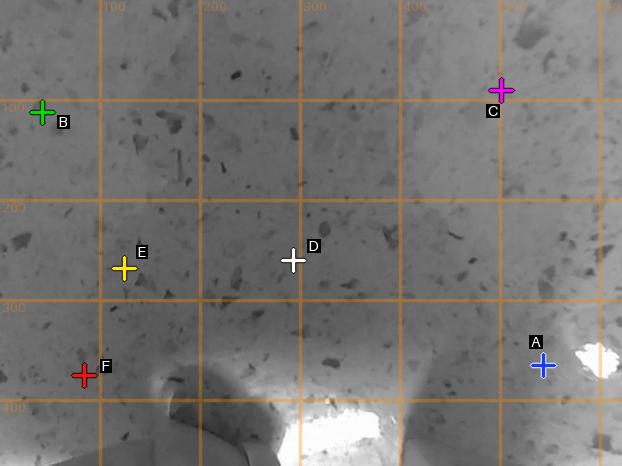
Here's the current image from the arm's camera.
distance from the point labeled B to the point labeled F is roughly 4.3 cm
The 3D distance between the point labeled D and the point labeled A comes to 4.4 cm.
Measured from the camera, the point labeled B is 7.3 cm away.
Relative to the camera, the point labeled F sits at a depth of 8.6 cm.
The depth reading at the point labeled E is 8.0 cm.
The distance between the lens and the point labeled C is 7.4 cm.
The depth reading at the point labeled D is 8.0 cm.
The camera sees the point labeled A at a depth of 8.6 cm.
